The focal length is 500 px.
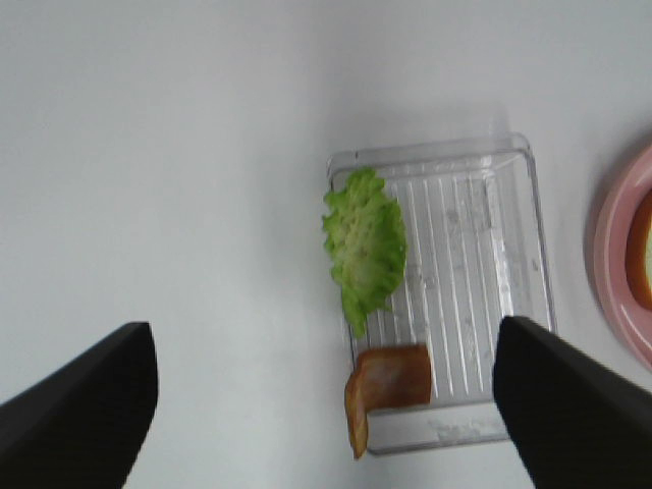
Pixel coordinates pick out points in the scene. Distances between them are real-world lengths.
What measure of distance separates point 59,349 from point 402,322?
245mm

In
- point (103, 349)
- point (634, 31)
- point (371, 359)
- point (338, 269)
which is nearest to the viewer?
point (103, 349)

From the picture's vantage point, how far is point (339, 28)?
375 mm

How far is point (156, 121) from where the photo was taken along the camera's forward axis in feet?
1.205

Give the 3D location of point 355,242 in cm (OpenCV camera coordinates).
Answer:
(2.1, 1.4, 33.8)

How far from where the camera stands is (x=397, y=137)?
0.374 m

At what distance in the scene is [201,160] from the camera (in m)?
0.367

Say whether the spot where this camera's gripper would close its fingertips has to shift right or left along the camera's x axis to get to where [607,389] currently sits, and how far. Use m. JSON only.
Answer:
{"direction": "right", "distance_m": 0.047}

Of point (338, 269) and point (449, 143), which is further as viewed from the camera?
point (449, 143)

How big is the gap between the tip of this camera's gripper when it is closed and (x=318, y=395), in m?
0.261

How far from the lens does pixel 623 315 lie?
36.4cm

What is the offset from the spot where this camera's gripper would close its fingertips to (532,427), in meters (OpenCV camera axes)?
(0.043, 0.010, -0.017)

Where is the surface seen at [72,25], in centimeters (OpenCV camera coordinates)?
(-18.3, -14.2, 36.9)

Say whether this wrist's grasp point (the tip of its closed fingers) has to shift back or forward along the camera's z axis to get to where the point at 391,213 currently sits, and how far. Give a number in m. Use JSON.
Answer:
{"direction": "forward", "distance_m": 0.242}

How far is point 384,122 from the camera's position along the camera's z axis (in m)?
0.374

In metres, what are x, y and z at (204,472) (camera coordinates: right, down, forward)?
(-0.085, 0.177, 0.359)

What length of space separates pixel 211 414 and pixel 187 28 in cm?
28.0

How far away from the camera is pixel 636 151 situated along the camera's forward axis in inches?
14.91

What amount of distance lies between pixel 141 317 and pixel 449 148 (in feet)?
0.840

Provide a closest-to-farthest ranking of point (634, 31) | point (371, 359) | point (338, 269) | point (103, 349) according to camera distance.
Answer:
1. point (103, 349)
2. point (338, 269)
3. point (371, 359)
4. point (634, 31)

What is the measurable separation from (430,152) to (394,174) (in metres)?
0.032

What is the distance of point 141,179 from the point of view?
0.365m

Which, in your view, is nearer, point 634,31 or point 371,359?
point 371,359

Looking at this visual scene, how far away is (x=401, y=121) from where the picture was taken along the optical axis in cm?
37.4

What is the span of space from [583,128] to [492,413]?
0.220 m

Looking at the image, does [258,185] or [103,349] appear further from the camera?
[258,185]

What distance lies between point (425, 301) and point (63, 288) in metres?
0.259
